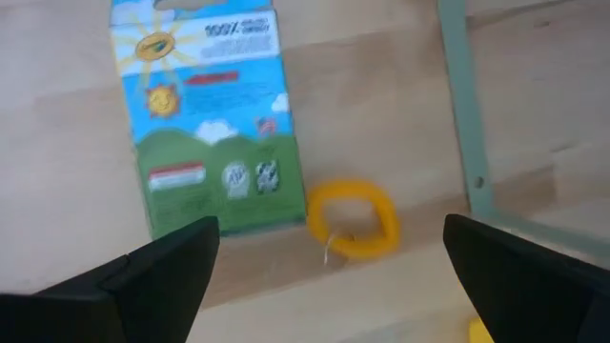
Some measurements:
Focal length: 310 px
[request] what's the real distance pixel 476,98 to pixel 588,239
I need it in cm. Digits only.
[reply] 13.0
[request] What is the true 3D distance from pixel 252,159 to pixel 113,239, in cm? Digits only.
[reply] 9.6
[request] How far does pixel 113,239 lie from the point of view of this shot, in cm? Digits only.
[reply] 17.1
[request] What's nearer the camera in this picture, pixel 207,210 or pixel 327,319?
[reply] pixel 207,210
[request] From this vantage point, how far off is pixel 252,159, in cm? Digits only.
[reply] 14.6
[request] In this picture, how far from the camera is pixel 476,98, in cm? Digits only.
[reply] 19.0
